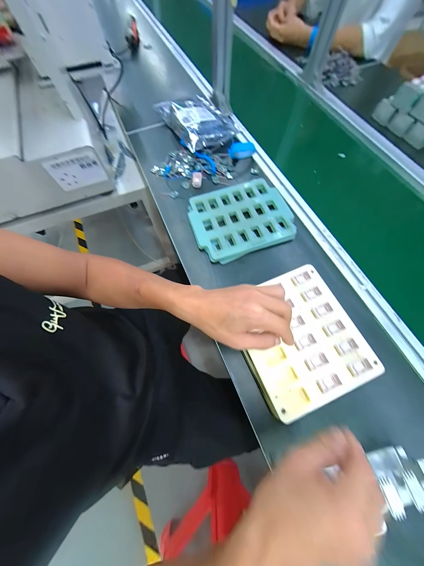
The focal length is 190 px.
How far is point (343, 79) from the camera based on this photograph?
2.226 ft

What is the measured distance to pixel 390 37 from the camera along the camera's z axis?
0.712 m

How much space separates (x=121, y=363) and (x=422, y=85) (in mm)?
980

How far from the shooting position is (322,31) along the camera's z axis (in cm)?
54.9

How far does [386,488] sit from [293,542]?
187mm

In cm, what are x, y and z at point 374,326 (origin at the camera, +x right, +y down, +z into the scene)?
(31.7, 8.6, 37.7)

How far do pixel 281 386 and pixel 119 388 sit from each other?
255 mm

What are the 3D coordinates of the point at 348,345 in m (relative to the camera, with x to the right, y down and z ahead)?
(0.217, 0.099, 0.306)

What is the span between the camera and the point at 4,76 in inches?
21.51

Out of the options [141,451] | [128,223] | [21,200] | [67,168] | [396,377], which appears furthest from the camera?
[128,223]

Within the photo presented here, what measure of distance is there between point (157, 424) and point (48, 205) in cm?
68.3

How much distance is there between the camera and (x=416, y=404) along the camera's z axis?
1.062 feet

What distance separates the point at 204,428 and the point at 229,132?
30.31 inches

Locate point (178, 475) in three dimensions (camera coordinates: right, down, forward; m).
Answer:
(-0.133, 0.777, 0.778)

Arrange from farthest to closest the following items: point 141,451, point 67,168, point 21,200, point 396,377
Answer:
point 21,200, point 67,168, point 141,451, point 396,377

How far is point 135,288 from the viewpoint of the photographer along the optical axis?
285 millimetres

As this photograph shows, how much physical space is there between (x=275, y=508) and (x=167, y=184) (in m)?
0.607

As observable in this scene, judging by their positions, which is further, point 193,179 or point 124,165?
point 124,165

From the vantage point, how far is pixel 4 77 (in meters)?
0.543

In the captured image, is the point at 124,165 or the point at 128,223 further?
the point at 128,223

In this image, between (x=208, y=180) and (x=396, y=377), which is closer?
(x=396, y=377)

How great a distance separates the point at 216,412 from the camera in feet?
1.514

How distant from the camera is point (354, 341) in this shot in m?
0.304
